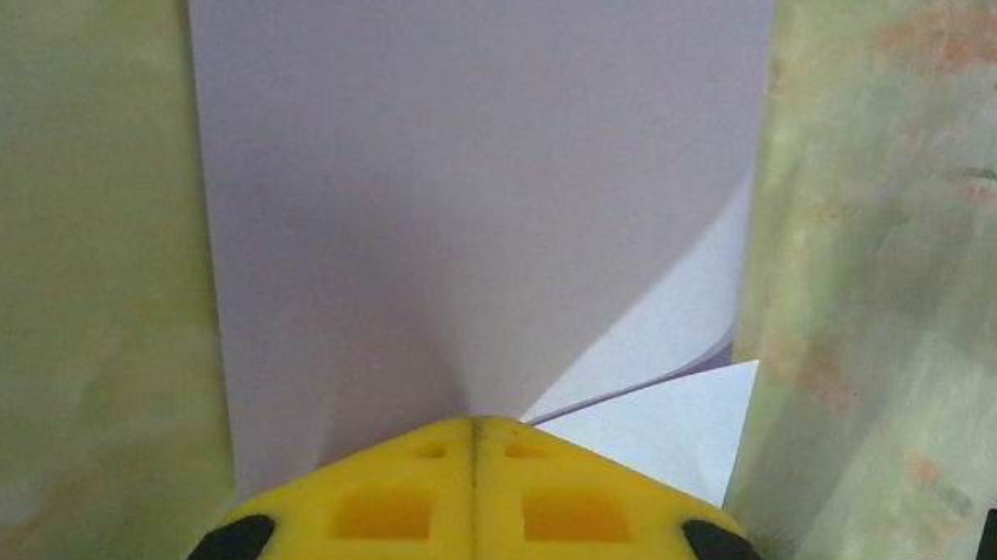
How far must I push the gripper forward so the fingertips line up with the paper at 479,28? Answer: Approx. 0.018 meters
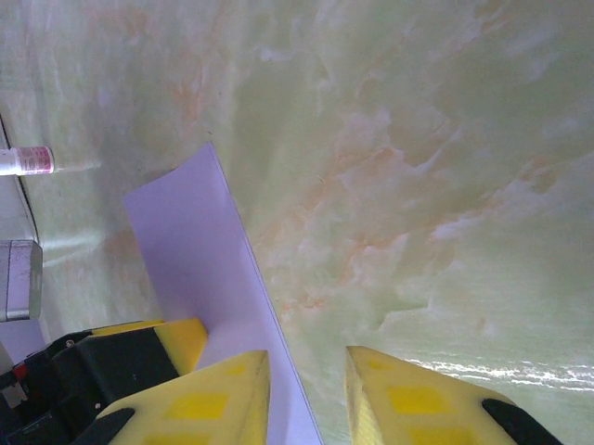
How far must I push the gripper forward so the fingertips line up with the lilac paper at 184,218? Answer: Approx. 0.147 meters
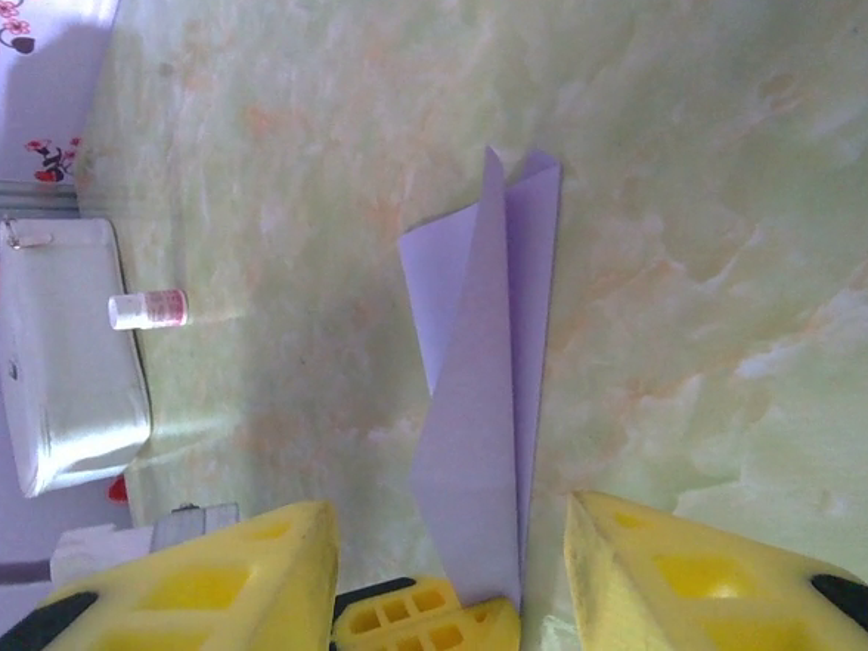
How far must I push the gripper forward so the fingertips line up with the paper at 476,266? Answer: Approx. 0.120 meters
